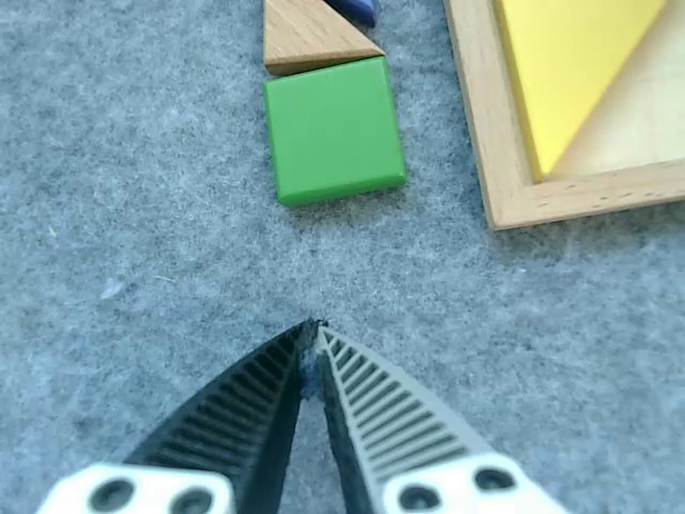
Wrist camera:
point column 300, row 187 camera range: 5.1in
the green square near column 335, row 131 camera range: 5.1in
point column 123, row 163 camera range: 5.7in
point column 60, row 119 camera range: 5.9in
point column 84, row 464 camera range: 5.4in
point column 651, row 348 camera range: 4.8in
